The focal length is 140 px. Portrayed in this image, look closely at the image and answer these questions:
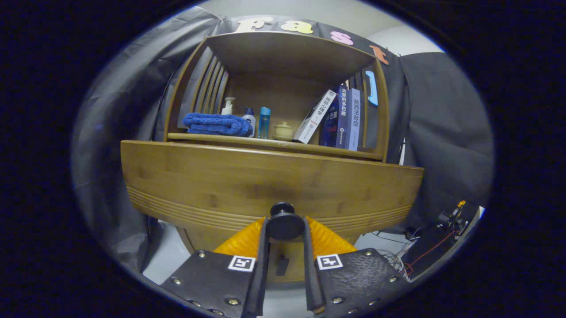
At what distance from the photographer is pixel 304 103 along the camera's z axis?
629mm

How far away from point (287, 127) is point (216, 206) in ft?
1.445

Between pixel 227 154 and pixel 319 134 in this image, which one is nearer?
pixel 227 154

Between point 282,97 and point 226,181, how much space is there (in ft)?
1.976

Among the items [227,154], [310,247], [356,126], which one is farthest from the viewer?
[356,126]

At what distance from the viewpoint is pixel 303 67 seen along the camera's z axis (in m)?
0.474

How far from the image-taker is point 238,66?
47.1cm

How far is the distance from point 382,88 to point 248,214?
483 millimetres

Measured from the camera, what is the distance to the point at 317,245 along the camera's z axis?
9.1 cm

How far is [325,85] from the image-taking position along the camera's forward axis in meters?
0.621

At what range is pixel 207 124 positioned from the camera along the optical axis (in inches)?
12.03

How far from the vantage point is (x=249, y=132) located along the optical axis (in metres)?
0.389

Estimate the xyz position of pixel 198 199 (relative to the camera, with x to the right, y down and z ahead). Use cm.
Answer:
(-10.3, 4.7, 14.3)

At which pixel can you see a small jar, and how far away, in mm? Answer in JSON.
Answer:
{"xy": [283, 130], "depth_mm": 525}

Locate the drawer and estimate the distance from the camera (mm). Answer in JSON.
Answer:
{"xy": [247, 176], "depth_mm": 147}

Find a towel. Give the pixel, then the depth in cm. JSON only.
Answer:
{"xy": [216, 124], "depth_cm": 30.9}

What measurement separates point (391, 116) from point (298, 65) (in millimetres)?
762

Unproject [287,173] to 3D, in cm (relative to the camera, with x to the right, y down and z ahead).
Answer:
(0.1, 1.1, 15.1)

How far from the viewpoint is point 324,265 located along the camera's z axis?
61mm

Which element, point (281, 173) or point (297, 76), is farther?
point (297, 76)
